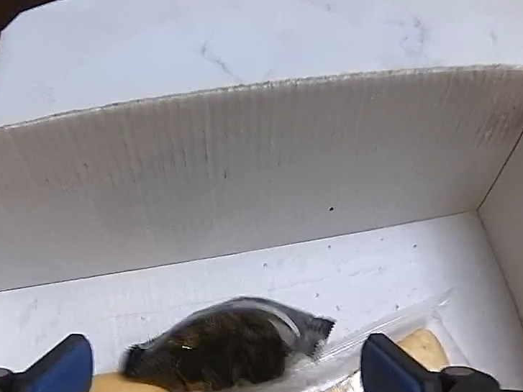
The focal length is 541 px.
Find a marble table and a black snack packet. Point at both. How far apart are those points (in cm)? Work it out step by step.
Marble table: at (305, 9), depth ≈ 38.8 cm
Black snack packet: at (233, 347), depth ≈ 19.6 cm
Difference across the image ≈ 21.4 cm
Depth difference = 38.8 - 19.6 = 19.2 cm
Straight-line distance = √(difference across the image² + depth difference²) = √(21.4² + 19.2²) = 28.8 cm
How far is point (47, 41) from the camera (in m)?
0.373
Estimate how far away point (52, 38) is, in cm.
37.5
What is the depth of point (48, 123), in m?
0.182
